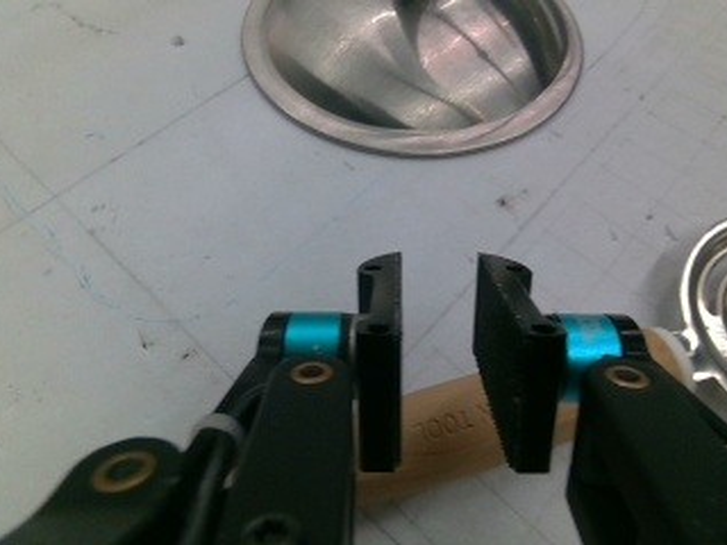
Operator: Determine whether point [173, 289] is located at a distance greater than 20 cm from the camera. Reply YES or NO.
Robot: NO
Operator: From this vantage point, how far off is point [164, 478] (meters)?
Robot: about 0.056 m
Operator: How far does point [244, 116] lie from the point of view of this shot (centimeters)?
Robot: about 19.5 cm
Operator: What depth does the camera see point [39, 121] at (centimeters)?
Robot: about 19.2 cm
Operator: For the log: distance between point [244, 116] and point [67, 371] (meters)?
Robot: about 0.109 m
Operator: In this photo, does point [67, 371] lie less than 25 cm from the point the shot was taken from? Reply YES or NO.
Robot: YES
